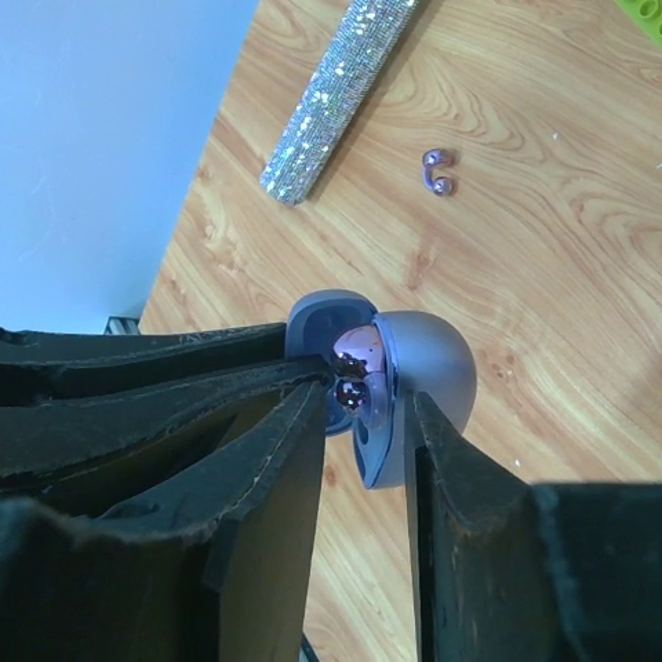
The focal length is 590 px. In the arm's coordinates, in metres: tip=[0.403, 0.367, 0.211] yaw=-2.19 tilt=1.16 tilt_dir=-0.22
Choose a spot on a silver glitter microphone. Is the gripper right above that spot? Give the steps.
Silver glitter microphone: at (353, 72)
Going straight down, the gripper lands at: (381, 399)
Offset right in the image ≈ -0.166 m
Offset up in the image ≈ 0.223 m
Image right, in the arm's axes = (cos(yaw), sin(yaw)) = (cos(-2.19), sin(-2.19)) = (-0.580, -0.814)
Image up, in the arm's axes = (-sin(yaw), cos(yaw)) = (0.814, -0.580)
Move = offset right × image right + offset up × image up = -0.166 × (-0.580, -0.814) + 0.223 × (0.814, -0.580) = (0.278, 0.006) m
New position = tip + move = (0.403, 0.367) + (0.278, 0.006) = (0.681, 0.373) m
Length of the move = √(0.278² + 0.006²) = 0.278 m
Lined up (within 0.02 m)? 0.278 ≥ 0.02, so no
